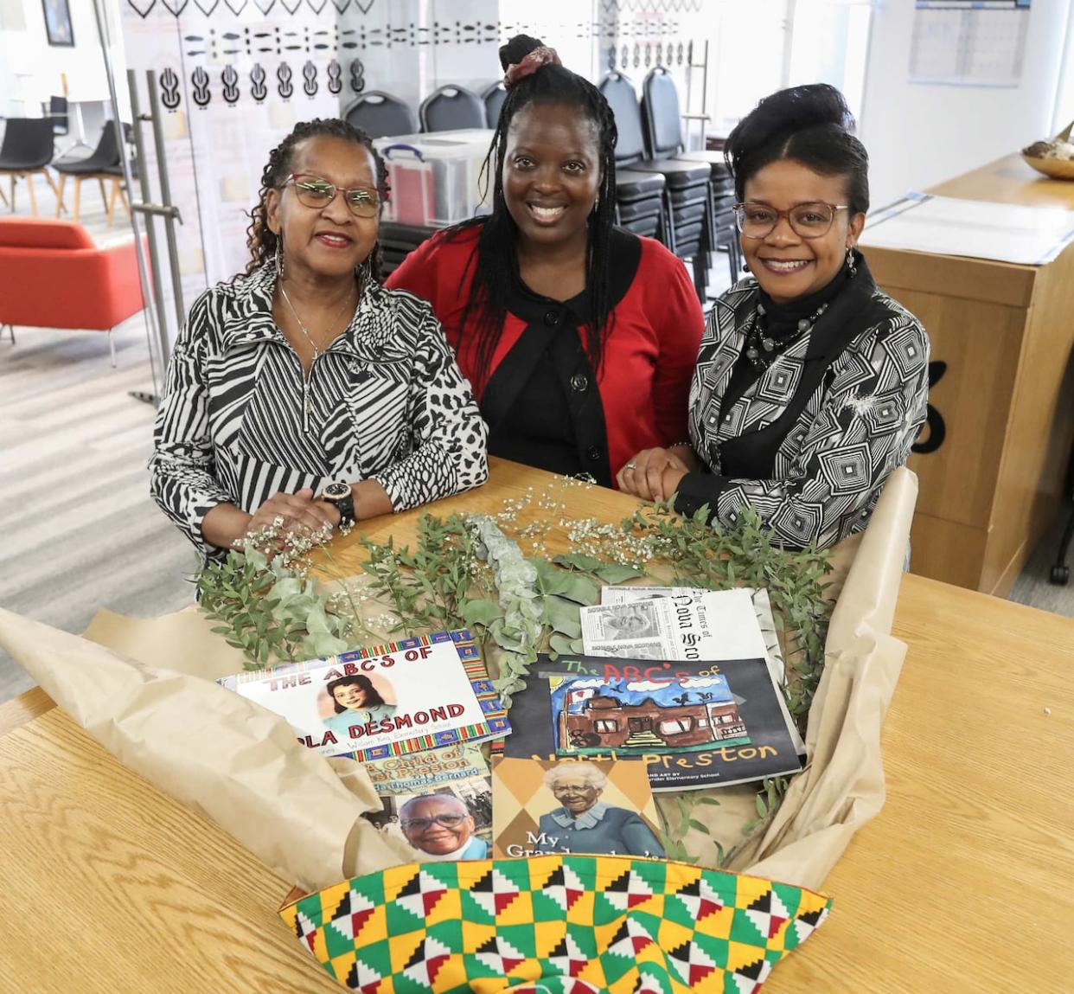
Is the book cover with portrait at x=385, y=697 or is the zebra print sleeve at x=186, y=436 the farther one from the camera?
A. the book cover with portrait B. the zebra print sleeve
B.
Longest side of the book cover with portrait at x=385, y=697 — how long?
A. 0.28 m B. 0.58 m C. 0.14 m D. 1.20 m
A.
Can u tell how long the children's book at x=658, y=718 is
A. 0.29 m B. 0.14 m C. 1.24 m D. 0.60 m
A.
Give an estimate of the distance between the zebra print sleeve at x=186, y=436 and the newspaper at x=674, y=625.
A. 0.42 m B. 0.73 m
B.
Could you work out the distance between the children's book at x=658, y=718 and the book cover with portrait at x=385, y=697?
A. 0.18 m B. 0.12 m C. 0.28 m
C.
